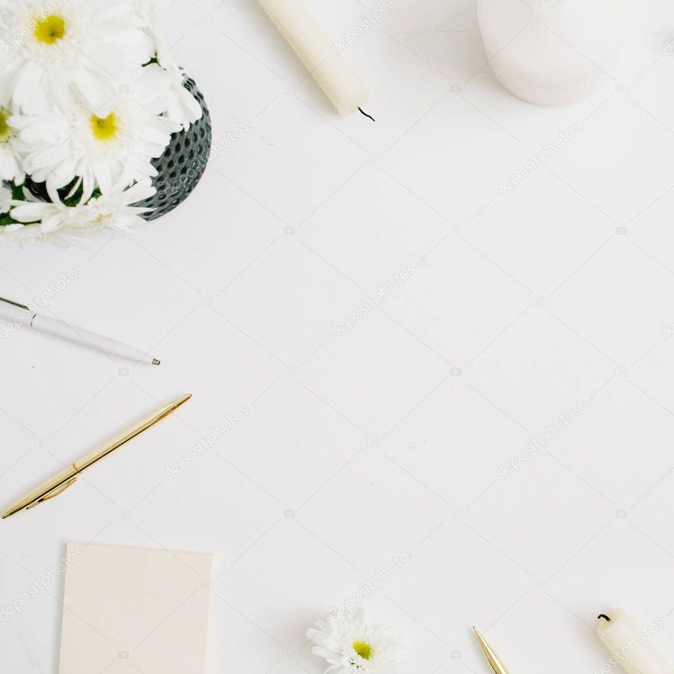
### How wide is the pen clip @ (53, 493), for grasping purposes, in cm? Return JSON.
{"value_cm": 0.4}

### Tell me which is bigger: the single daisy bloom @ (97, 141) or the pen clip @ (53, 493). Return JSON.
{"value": "single daisy bloom"}

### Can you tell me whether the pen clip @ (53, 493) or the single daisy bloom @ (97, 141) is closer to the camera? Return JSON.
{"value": "single daisy bloom"}

